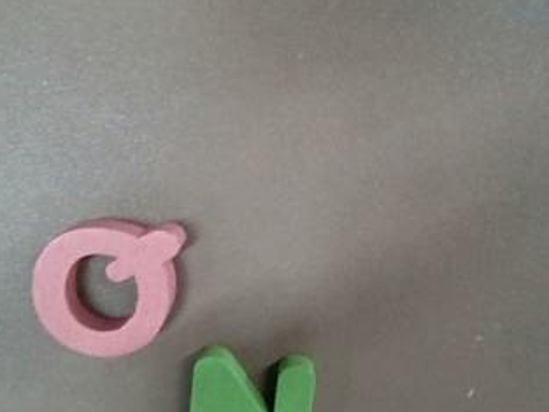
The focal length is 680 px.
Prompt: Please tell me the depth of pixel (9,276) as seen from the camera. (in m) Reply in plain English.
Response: Looks like 0.169 metres.

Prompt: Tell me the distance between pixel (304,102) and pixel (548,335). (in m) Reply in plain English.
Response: It's about 0.084 metres.

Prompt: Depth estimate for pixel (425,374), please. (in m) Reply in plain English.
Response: It's about 0.169 metres away.

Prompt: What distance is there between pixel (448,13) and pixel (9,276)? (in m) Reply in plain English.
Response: About 0.122 metres.

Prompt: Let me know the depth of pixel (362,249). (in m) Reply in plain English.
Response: 0.164 metres from the camera.

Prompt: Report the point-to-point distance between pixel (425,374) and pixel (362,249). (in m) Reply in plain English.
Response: It's about 0.037 metres.

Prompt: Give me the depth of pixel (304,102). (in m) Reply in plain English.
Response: I'd estimate 0.159 metres.

